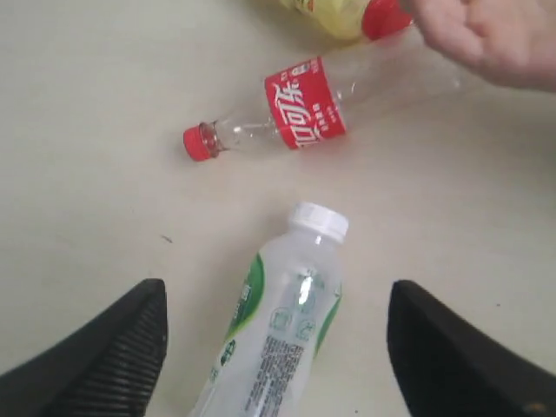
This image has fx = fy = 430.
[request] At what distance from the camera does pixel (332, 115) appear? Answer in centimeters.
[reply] 30.7
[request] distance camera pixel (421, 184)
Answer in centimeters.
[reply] 31.7
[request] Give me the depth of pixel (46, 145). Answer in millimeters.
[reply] 497
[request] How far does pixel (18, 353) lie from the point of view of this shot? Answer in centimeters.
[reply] 39.9
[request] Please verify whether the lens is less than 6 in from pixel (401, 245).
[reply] nope
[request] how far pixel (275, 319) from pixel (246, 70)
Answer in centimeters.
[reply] 26.6
